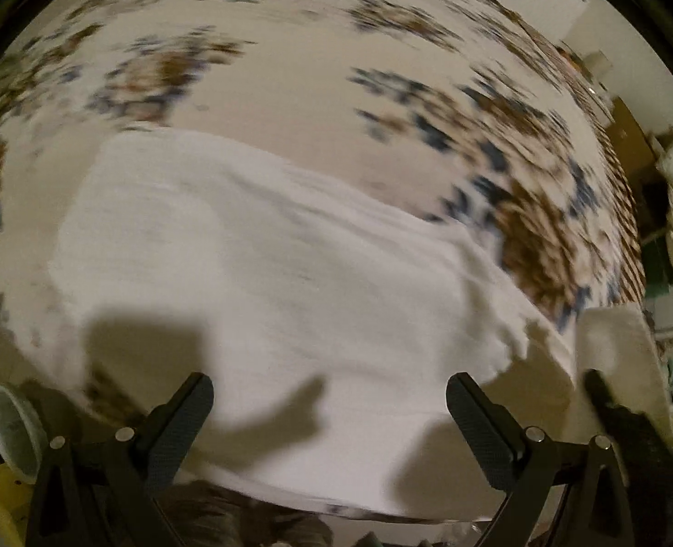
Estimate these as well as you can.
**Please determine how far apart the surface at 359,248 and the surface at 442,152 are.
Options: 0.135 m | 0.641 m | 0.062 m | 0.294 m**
0.135 m

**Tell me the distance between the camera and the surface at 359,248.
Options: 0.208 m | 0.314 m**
0.208 m

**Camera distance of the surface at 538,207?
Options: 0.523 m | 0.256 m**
0.256 m

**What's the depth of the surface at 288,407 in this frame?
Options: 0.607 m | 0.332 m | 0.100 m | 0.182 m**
0.182 m

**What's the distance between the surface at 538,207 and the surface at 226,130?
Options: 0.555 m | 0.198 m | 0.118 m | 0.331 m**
0.331 m

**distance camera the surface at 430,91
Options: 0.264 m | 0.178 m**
0.264 m

